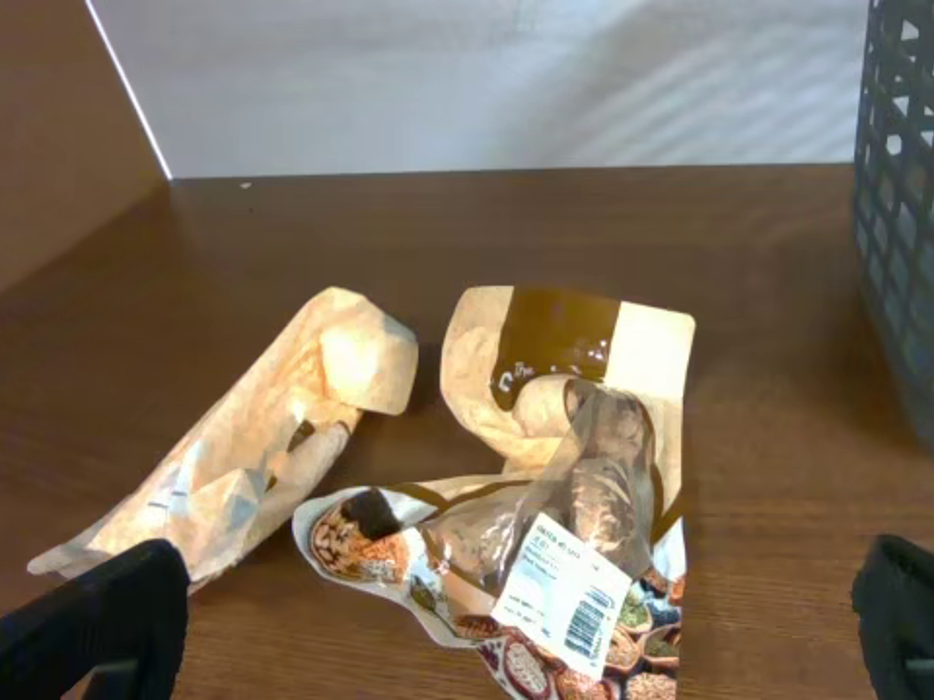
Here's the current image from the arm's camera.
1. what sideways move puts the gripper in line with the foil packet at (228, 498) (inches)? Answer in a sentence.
The lateral move that lines the hand up with the foil packet at (228, 498) is 4.8 inches to the left.
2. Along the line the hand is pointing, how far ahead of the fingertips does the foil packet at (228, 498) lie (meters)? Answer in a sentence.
Projected onto the approach axis, the distance from the fingertips to the foil packet at (228, 498) comes to 0.121 meters.
